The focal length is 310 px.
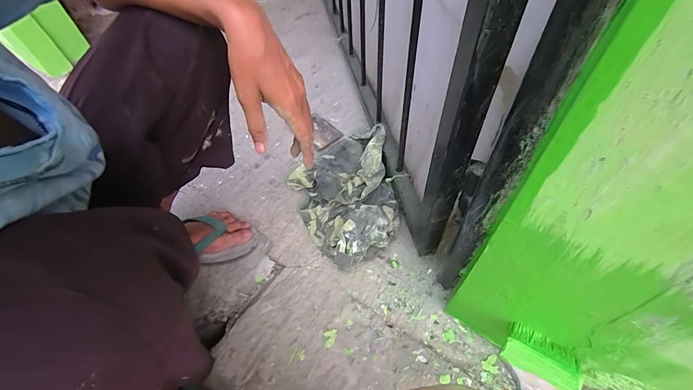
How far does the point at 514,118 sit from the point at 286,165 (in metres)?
0.546

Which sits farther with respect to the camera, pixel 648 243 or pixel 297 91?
pixel 297 91

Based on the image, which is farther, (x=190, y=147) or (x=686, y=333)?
(x=190, y=147)

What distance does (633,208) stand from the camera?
213 millimetres

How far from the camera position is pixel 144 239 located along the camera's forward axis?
0.616 feet

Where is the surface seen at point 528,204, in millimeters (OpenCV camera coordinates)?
(153, 8, 263)

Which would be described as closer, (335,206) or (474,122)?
(474,122)

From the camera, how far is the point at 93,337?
0.144 m

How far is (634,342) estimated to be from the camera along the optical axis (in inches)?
11.58

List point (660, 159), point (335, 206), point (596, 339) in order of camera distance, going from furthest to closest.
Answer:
1. point (335, 206)
2. point (596, 339)
3. point (660, 159)

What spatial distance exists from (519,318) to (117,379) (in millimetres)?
399

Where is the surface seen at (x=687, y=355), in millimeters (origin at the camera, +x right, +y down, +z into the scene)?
(290, 136, 265)

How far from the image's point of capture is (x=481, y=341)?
0.465m

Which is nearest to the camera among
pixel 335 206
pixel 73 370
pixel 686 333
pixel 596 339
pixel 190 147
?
pixel 73 370

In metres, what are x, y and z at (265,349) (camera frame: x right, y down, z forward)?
(-0.126, 0.240, 0.484)

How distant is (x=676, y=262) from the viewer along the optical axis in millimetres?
221

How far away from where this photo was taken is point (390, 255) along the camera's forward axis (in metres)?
0.568

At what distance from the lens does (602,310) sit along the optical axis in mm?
292

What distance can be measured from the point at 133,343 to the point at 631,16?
0.299 m

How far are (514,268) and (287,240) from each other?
0.395m

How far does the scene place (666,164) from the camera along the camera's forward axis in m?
0.184

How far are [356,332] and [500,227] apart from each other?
0.299m

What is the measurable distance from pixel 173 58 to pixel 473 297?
1.491 ft
